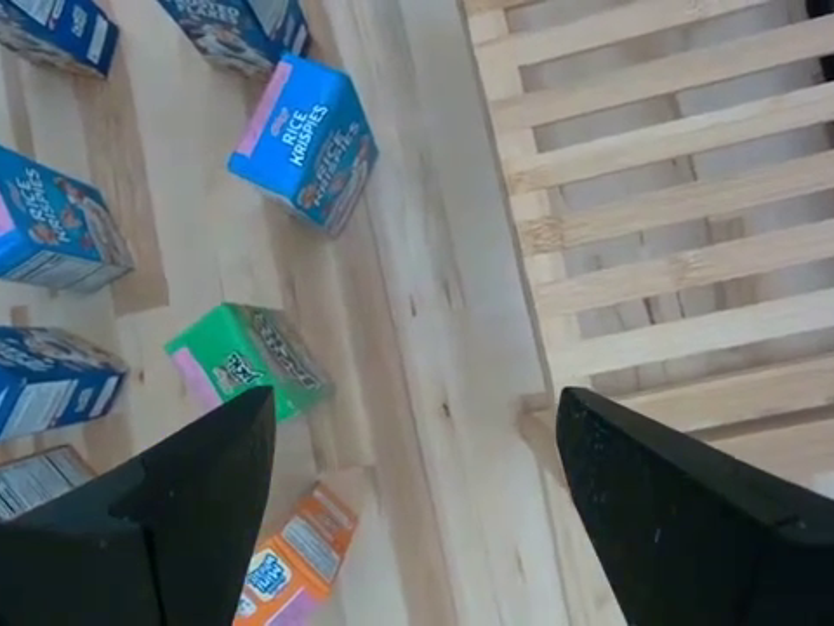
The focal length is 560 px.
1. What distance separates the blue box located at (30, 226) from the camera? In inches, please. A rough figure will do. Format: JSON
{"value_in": 13}
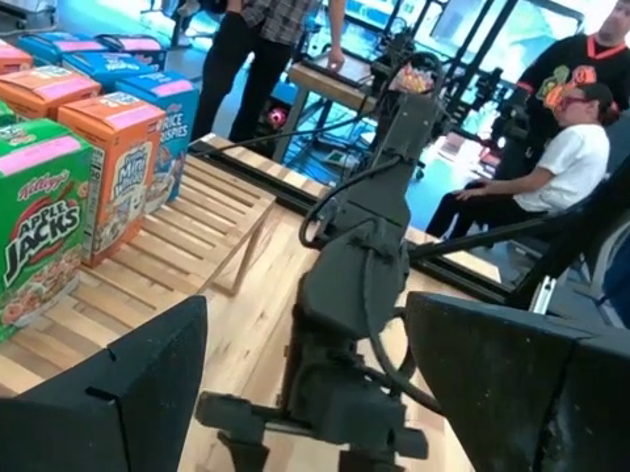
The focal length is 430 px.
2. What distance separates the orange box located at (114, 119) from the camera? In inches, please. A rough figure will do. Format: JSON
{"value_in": 11}
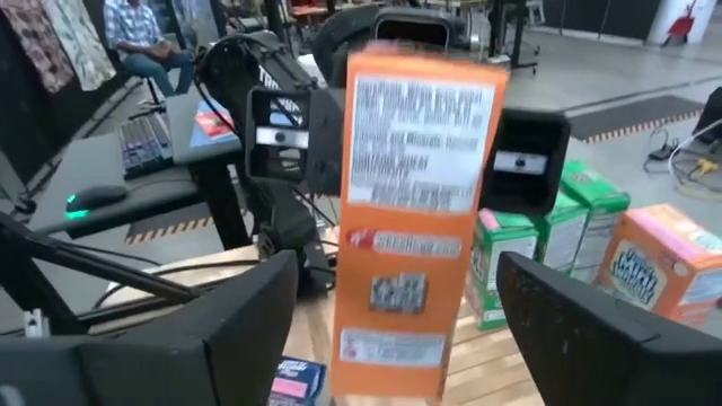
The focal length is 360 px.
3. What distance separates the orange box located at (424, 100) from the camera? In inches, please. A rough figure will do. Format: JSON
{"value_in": 4}
